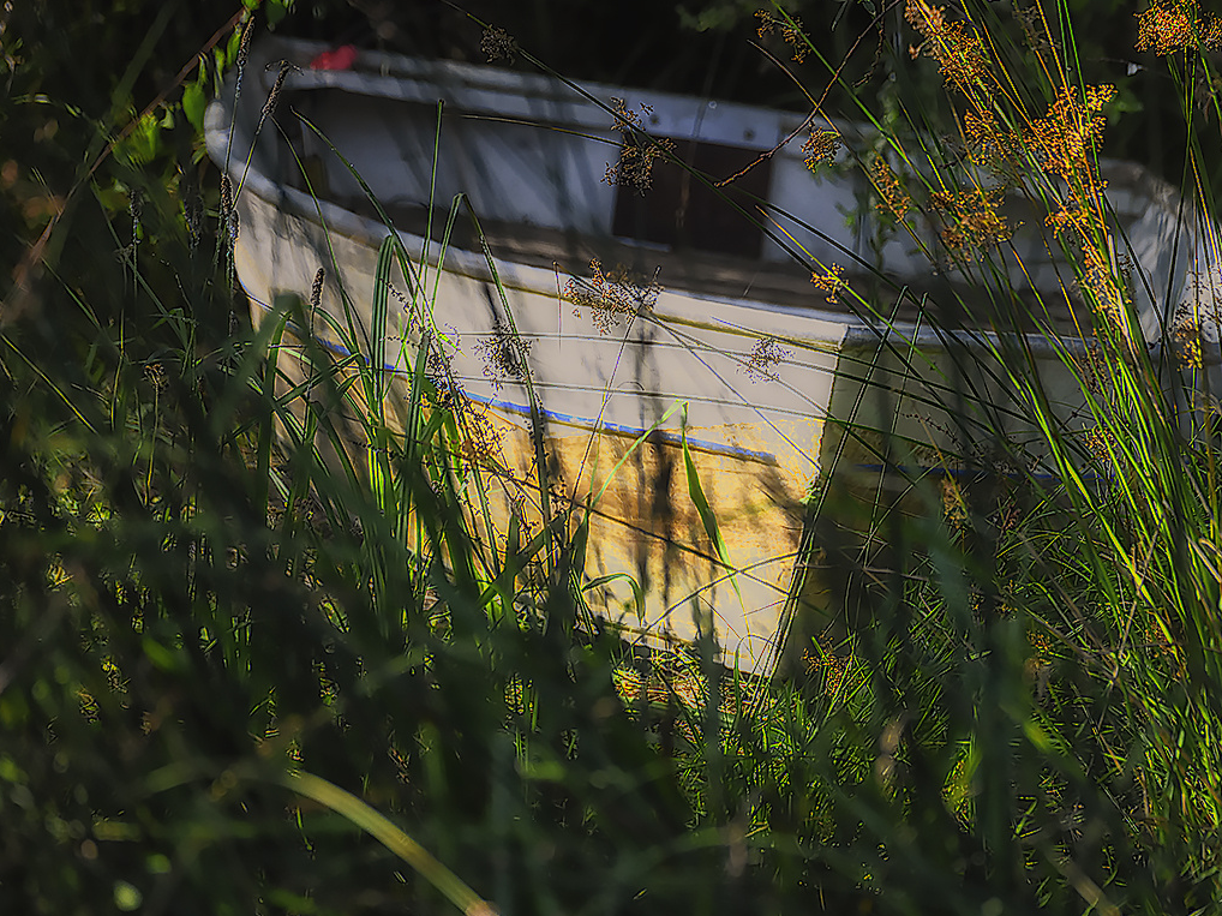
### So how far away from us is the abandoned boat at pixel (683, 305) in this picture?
Approximately 4.17 metres.

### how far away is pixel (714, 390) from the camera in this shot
Approximately 4.34 metres.

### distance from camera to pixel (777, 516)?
Roughly 4.52 metres from the viewpoint.

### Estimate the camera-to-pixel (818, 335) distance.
I'd estimate 4.09 metres.

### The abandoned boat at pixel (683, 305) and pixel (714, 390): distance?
About 0.29 metres apart.

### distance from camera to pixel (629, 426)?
Its depth is about 4.48 metres.

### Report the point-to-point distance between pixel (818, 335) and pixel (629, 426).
Just about 0.67 metres.

